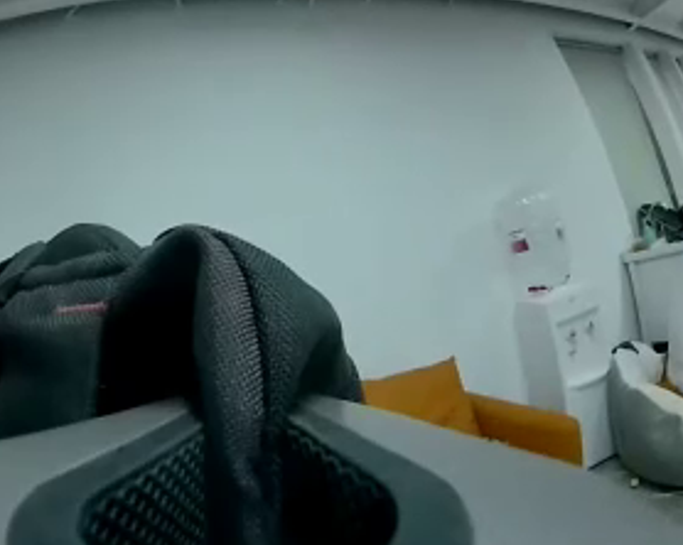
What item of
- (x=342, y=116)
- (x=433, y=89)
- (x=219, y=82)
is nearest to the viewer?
(x=219, y=82)

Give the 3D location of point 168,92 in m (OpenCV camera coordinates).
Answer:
(-0.795, -0.847, 1.477)

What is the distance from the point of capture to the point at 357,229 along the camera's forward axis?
1.729 metres

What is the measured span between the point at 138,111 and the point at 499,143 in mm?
2003

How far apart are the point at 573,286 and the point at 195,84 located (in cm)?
203.6

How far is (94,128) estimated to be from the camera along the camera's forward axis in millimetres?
1343

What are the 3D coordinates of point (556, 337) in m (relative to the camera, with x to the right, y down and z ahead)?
(0.966, 0.305, 1.640)

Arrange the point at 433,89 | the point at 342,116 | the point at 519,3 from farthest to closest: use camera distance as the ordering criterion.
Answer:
the point at 519,3 > the point at 433,89 > the point at 342,116

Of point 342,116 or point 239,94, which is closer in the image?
point 239,94

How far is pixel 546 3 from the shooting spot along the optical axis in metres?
2.413

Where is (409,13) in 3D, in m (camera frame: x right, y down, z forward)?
(0.496, -1.603, 2.039)

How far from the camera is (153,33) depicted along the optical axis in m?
1.472

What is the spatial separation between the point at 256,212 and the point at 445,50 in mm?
1613

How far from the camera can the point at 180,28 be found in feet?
5.004

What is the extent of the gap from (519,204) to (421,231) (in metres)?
0.486

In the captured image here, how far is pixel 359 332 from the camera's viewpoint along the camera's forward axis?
66.18 inches

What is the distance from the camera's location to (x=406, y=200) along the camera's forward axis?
6.032 ft

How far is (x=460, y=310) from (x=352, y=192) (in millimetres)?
788

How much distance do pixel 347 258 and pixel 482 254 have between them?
76.0 cm

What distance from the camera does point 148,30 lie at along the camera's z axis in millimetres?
1464

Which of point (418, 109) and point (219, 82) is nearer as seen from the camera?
point (219, 82)

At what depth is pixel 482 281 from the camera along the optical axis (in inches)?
76.48
